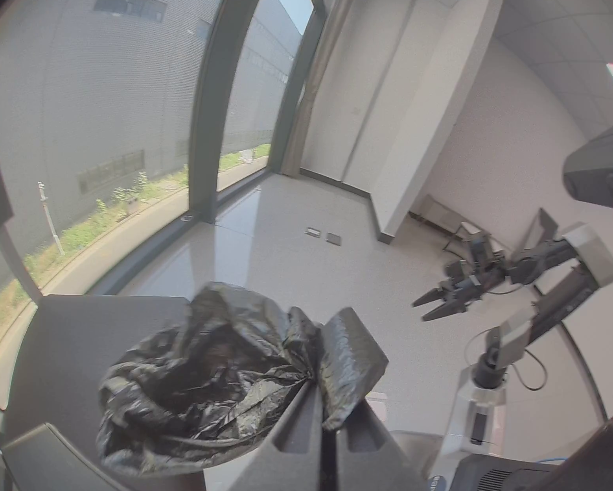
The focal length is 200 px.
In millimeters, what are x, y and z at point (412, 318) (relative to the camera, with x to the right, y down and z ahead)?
(641, 438, 1090)

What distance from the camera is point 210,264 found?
1021 mm

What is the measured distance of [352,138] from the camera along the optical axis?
8.077ft

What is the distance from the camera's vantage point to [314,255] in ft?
4.396

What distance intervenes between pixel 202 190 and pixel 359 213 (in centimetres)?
160.0

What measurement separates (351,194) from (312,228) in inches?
54.37

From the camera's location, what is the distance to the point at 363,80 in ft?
6.751

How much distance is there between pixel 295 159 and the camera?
246.2 cm

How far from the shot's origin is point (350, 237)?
67.03 inches

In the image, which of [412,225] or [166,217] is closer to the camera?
[166,217]

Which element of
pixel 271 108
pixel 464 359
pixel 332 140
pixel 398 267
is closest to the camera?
pixel 464 359

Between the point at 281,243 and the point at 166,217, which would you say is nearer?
the point at 166,217

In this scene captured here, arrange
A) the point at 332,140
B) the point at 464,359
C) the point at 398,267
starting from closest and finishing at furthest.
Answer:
1. the point at 464,359
2. the point at 398,267
3. the point at 332,140

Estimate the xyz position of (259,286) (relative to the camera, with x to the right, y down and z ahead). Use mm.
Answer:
(-235, 200, 997)

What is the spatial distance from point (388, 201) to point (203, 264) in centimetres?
169.7

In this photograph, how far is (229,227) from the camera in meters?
1.324

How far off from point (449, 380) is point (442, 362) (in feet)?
0.376

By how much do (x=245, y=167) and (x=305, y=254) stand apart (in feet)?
3.905

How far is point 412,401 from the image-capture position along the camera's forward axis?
65.8cm

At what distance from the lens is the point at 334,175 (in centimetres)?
276.1

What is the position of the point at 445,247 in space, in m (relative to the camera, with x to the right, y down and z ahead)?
(1.770, -0.006, 2.271)

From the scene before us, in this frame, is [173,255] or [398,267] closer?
[173,255]

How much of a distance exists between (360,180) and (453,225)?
4.918 ft
